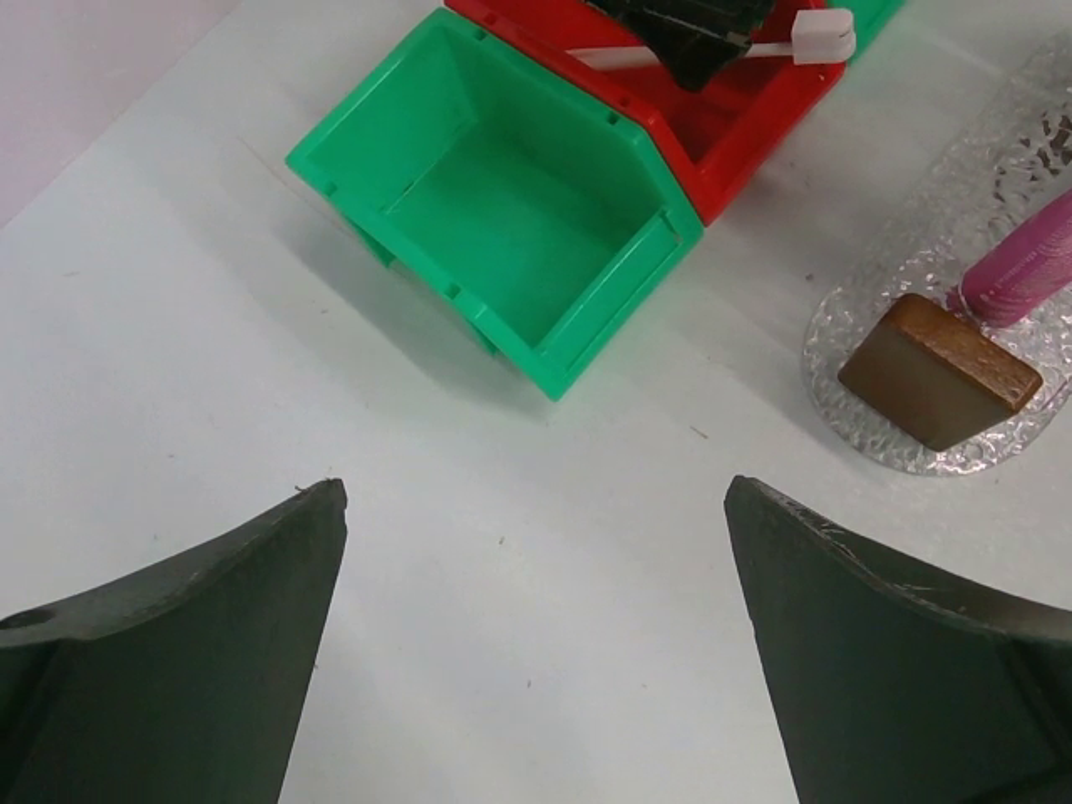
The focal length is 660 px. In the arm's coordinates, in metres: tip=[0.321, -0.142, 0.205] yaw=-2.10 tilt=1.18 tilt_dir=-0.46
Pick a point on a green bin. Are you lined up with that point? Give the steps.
Green bin: at (505, 220)
Where the gripper would land if lowered vertically: (611, 551)
Gap right in the image ~ -0.056 m
Gap up in the image ~ 0.198 m
Image right, in the arm's axes = (cos(yaw), sin(yaw)) = (cos(-2.10), sin(-2.10)) = (-0.505, -0.863)
Image up, in the arm's axes = (-sin(yaw), cos(yaw)) = (0.863, -0.505)
Move = gap right * image right + gap up * image up = -0.056 * (-0.505, -0.863) + 0.198 * (0.863, -0.505) = (0.199, -0.052) m
Goal = tip + move = (0.321, -0.142) + (0.199, -0.052) = (0.520, -0.194) m
Distance to move = sqrt(0.199**2 + (-0.052)**2) = 0.206 m
Lined up (within 0.02 m)? 0.206 >= 0.02, so no
